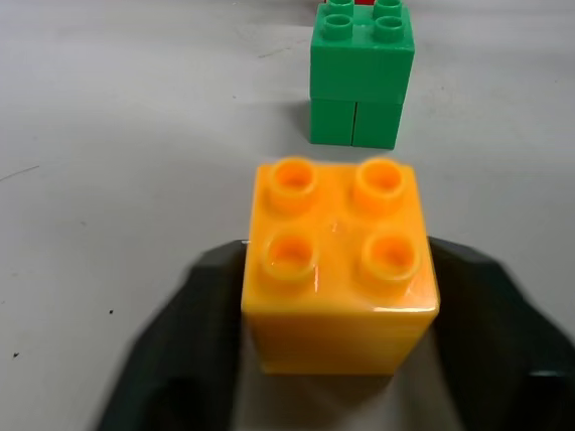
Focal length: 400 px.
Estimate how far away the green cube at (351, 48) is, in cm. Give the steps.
Real size ~ 3.0 cm
Edge pixels: (311, 47), (414, 51)
Size in the image = sqrt((414 - 311)**2 + (51 - 47)**2) = 103 px
Distance = focal length * real size / size in the image = 400 * 3.0 / 103 = 11.7 cm
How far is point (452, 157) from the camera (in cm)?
13.8
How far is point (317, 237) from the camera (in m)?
0.077
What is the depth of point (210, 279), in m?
0.078
